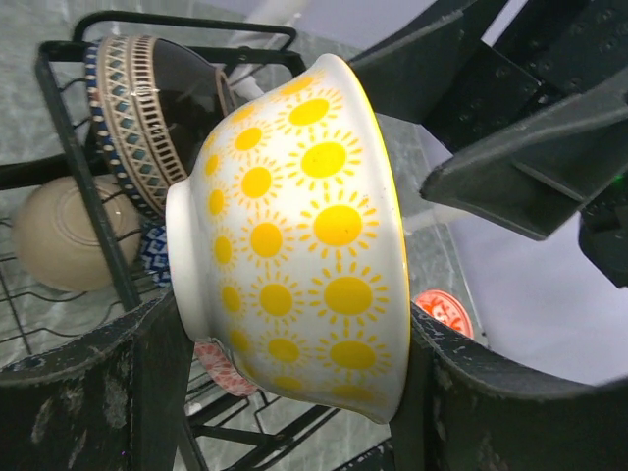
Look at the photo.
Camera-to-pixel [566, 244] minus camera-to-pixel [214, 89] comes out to 53.3cm.
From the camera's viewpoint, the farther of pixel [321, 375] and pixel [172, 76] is pixel [172, 76].
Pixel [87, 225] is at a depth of 37.1cm.
